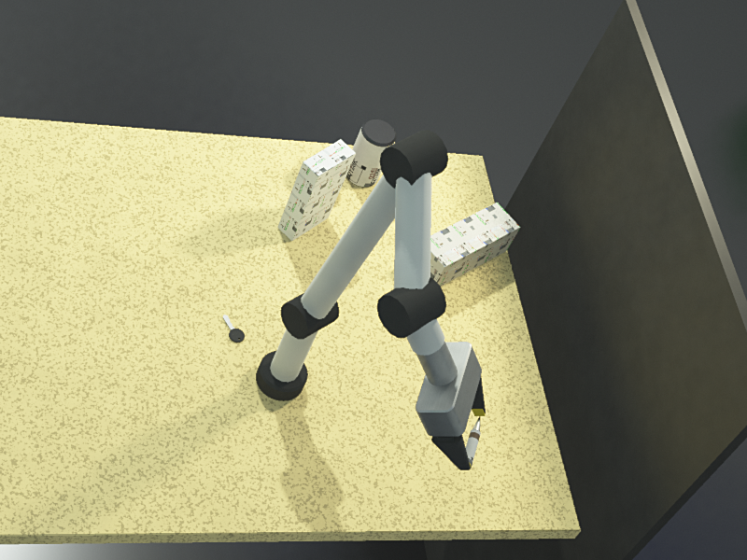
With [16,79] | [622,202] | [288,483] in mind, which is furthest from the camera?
[16,79]

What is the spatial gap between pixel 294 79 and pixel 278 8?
28.5 cm

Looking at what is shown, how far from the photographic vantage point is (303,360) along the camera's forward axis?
2.35 metres

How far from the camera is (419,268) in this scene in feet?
6.25

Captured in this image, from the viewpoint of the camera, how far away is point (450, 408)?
77.27 inches

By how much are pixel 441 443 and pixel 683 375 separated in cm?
53.7

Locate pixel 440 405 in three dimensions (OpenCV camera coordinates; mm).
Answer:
(89, 168, 1972)

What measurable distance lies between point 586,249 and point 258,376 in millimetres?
685

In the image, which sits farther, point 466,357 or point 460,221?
point 460,221

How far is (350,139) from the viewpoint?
410.6 centimetres

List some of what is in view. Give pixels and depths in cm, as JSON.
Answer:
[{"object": "marker", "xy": [473, 441], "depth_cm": 209.3}, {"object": "can", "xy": [370, 152], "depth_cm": 266.1}]

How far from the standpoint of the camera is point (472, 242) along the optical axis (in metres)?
2.63

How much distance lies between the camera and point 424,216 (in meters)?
1.92

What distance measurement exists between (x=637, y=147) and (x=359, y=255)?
67.4cm

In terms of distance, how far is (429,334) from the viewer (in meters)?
1.93

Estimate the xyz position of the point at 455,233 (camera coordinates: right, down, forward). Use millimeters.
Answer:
(146, -82, 2634)

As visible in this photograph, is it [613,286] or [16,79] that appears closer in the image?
[613,286]

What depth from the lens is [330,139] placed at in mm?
4083
